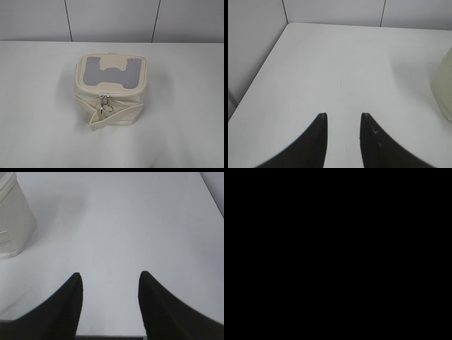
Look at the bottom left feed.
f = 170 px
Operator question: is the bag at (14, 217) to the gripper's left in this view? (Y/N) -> Y.
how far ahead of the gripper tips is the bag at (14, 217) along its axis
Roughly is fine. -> Still 24 centimetres.
